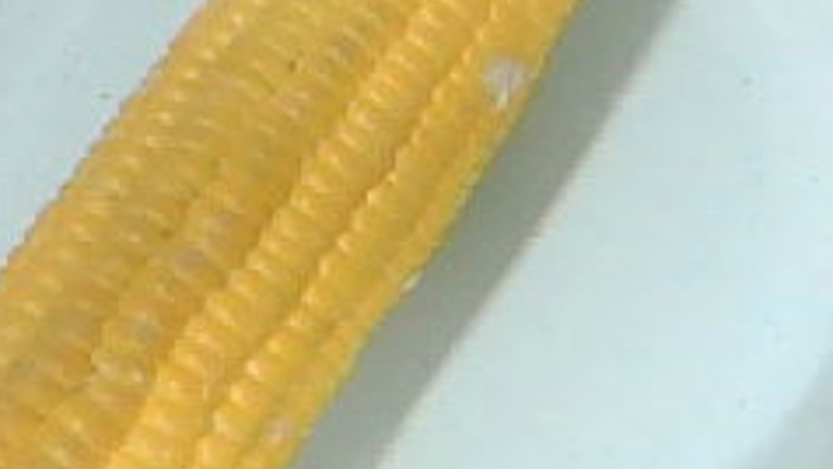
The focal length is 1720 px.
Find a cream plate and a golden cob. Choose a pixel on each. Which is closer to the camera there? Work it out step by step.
Cream plate: pixel (652, 414), depth: about 27.0 cm
Golden cob: pixel (148, 362), depth: about 22.6 cm
Comparison: 22.6 < 27.0
Closer to the camera: golden cob
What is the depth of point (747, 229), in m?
0.28
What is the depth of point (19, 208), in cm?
28.1
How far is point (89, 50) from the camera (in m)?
0.29
